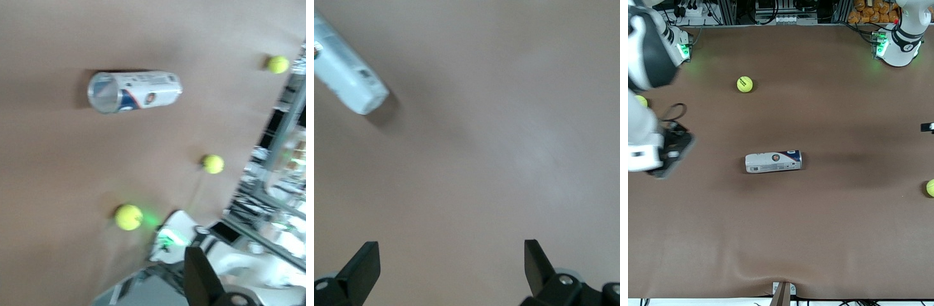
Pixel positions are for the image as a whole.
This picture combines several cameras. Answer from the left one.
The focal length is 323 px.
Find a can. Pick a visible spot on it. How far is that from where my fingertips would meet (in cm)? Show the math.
Where the fingertips would meet: pixel (90, 264), depth ≈ 16.4 cm
Can: pixel (134, 91), depth ≈ 58.0 cm
Ahead = object depth - fingertip depth = 58.0 - 16.4 = 41.6 cm
Right of the fingertips ≈ 5.4 cm
Down from the fingertips ≈ -15.5 cm
Distance = √(ahead² + right² + down²) = √(41.6² + 5.4² + (-15.5)²) = 44.7 cm
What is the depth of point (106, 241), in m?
0.898
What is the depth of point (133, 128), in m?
0.759
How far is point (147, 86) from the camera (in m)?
0.604
